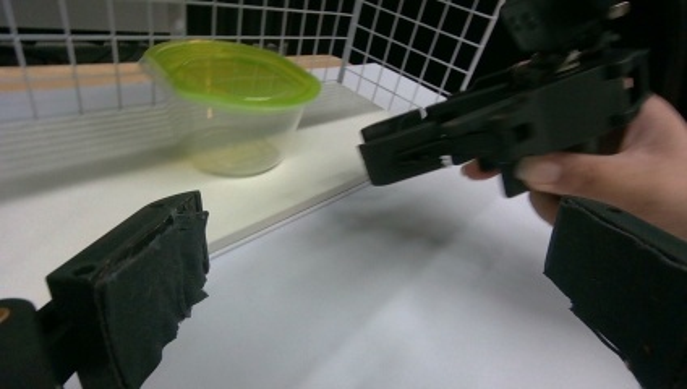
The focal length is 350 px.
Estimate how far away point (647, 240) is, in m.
0.067
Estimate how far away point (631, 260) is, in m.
0.069
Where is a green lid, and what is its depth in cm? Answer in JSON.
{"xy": [227, 75], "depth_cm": 25.8}
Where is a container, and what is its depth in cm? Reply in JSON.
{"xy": [217, 123], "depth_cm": 20.5}
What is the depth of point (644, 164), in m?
0.163
